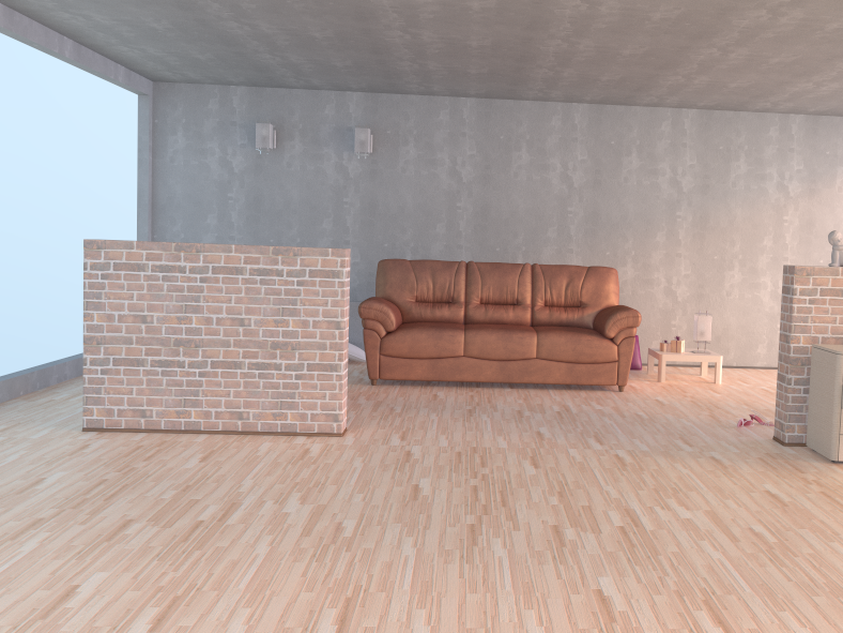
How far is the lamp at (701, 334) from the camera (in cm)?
829.6
